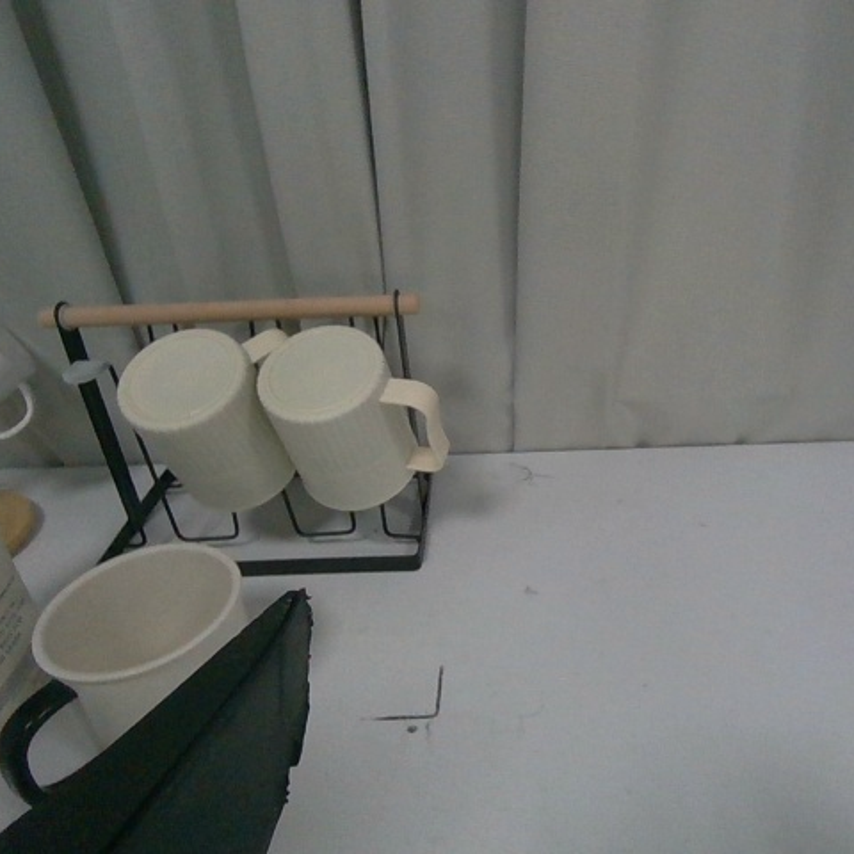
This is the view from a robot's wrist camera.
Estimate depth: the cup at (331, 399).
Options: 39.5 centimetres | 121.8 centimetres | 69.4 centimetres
39.5 centimetres

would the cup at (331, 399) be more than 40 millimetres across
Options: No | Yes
Yes

